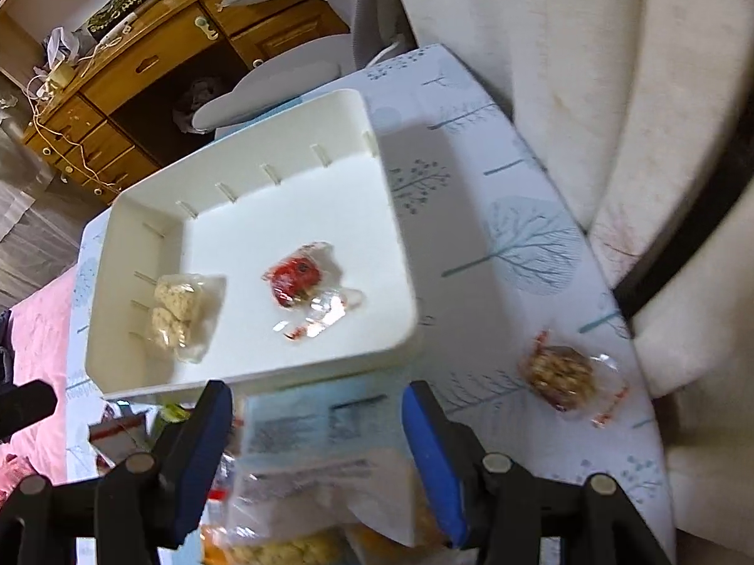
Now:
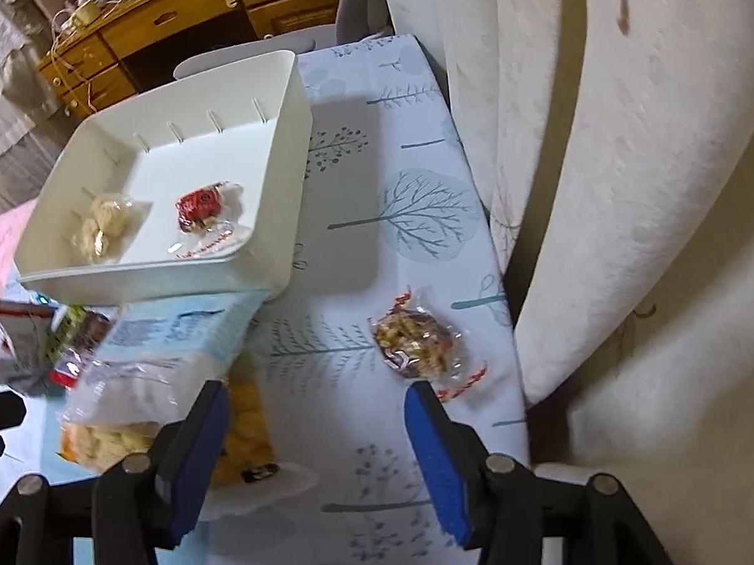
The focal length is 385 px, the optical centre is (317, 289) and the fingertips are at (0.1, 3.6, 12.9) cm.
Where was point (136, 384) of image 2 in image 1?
[321, 496]
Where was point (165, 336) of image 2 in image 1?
[327, 436]
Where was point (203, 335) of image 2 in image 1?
[379, 428]
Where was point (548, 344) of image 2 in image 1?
[691, 358]
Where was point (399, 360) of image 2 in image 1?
[559, 397]
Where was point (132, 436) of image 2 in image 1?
[317, 544]
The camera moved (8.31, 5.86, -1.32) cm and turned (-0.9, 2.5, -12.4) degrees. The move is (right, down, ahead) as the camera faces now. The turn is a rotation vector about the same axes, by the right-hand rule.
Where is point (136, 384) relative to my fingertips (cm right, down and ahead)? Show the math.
In image 1: (321, 496)
Lens distortion: too large to triangulate
Depth ≈ 22.6 cm
Right of the camera ≈ -11.8 cm
Down from the camera ≈ 6.2 cm
Offset = (right, down, depth) - fingertips = (-11.8, 6.2, 22.6) - (0.1, 3.6, 12.9) = (-11.9, 2.6, 9.7) cm
Between the fingers? no
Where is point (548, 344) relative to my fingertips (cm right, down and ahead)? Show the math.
In image 1: (691, 358)
Lens distortion: too large to triangulate
Depth ≈ 17.5 cm
Right of the camera ≈ 12.2 cm
Down from the camera ≈ 2.9 cm
Offset = (right, down, depth) - fingertips = (12.2, 2.9, 17.5) - (0.1, 3.6, 12.9) = (12.1, -0.7, 4.6) cm
Between the fingers? no
